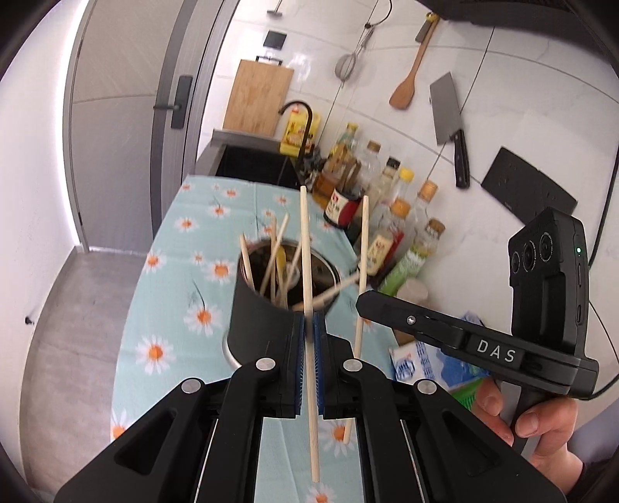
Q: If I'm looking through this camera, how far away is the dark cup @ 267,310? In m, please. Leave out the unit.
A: 0.203
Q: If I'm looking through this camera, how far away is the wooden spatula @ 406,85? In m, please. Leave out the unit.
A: 0.507
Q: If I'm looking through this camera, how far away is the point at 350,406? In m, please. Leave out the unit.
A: 0.064
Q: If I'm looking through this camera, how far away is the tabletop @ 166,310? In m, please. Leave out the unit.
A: 0.319
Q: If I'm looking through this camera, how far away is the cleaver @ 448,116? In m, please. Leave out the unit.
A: 0.383
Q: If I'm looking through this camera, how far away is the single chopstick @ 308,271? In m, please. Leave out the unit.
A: 0.136
